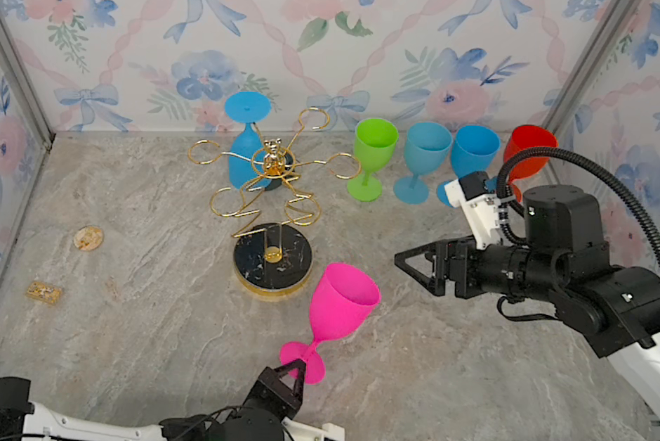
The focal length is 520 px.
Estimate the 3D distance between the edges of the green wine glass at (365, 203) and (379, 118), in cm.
19.8
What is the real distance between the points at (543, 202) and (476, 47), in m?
0.66
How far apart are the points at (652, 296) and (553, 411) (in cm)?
46.4
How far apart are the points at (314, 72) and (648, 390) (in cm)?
83.8
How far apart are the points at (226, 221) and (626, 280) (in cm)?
72.2
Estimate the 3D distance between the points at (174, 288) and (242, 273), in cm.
13.1
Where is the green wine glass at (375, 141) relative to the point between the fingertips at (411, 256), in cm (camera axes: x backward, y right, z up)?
-30.3, 1.6, 18.3
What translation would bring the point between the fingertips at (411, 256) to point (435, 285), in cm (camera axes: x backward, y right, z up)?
9.0, 0.4, -2.3
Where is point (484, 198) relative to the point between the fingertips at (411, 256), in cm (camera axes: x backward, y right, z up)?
8.2, 6.5, 7.9
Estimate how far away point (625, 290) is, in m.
0.48
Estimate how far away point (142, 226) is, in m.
1.07
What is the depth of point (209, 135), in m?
1.25
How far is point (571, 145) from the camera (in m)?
1.19
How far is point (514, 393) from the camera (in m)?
0.87
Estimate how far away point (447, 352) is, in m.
0.91
